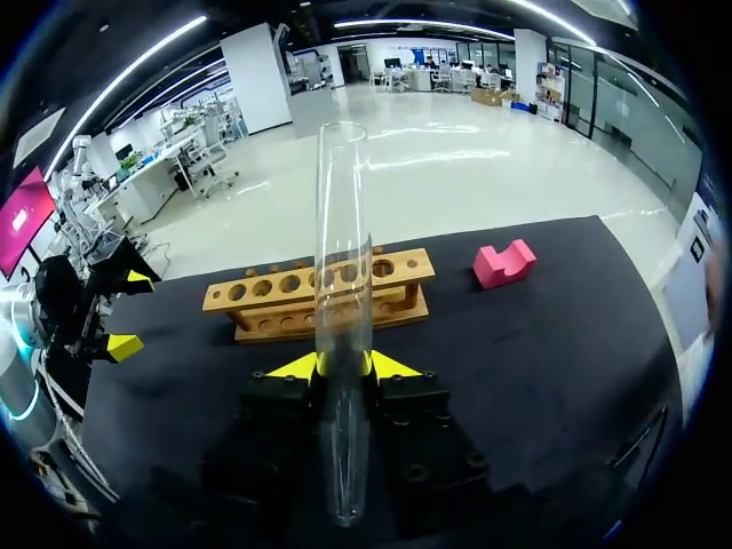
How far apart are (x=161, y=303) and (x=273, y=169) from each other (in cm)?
264.5

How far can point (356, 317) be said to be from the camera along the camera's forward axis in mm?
94

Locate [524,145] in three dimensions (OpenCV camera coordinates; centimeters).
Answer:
(248.8, -173.1, 248.4)

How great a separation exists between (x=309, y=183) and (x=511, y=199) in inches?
74.44

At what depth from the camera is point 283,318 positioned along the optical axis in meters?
0.285

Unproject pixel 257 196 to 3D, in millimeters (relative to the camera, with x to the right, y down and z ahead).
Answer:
(-942, -711, 2256)

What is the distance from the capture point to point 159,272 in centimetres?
169.8

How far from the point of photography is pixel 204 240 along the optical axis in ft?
6.194

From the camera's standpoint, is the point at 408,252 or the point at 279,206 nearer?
the point at 408,252

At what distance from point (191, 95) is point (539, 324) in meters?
6.808

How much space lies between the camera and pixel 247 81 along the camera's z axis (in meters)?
3.270

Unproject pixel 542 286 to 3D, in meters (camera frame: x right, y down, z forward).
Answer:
(0.273, 0.029, 0.264)

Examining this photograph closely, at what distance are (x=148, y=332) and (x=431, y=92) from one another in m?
6.712

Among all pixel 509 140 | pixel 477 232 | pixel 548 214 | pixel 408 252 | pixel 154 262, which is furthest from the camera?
pixel 509 140

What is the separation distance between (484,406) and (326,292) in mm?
215

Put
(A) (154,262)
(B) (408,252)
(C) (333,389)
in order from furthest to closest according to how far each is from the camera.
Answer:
(A) (154,262)
(B) (408,252)
(C) (333,389)

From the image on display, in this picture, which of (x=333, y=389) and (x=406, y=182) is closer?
(x=333, y=389)

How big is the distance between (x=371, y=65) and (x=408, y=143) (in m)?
4.043

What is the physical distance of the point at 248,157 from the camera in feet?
10.458

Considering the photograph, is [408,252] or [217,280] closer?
[408,252]

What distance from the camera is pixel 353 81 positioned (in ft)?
16.597

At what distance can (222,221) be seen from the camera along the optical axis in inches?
80.93

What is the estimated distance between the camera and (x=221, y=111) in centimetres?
372.8
